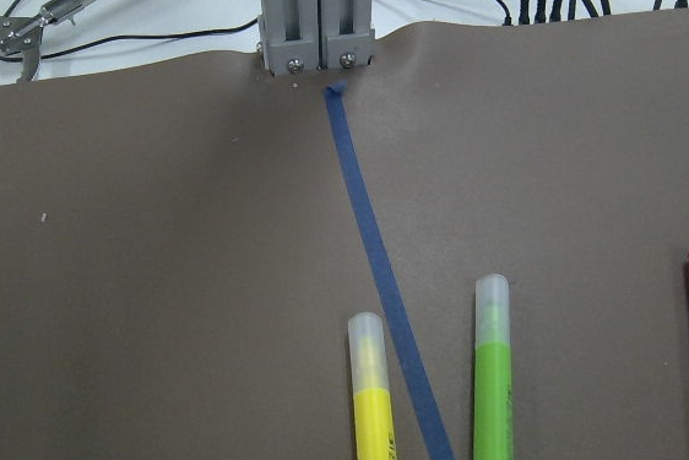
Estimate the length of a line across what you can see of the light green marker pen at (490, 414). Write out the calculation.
Actual size ≈ 1.5 cm
Endpoints: (475, 414), (511, 414)
Apparent size = 511 − 475 = 36 px
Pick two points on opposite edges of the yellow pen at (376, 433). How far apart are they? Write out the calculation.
Actual size ≈ 1.5 cm
Endpoints: (356, 435), (393, 432)
Apparent size = √((393 − 356)² + (435 − 432)²) = 37 px
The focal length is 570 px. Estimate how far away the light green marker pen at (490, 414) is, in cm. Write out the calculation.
Distance from the camera = focal length × actual size / apparent size = 570 × 1.5 / 36 = 23.8 cm
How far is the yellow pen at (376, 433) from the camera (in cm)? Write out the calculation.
Distance from the camera = focal length × actual size / apparent size = 570 × 1.5 / 37 = 23.1 cm
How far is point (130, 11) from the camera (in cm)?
56.9
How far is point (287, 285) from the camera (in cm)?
27.6
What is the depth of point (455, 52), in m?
0.378
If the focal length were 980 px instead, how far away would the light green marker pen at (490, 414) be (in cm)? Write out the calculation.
Distance from the camera = focal length × actual size / apparent size = 980 × 1.5 / 36 = 40.8 cm
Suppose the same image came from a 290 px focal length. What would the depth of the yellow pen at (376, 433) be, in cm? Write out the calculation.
Distance from the camera = focal length × actual size / apparent size = 290 × 1.5 / 37 = 11.8 cm
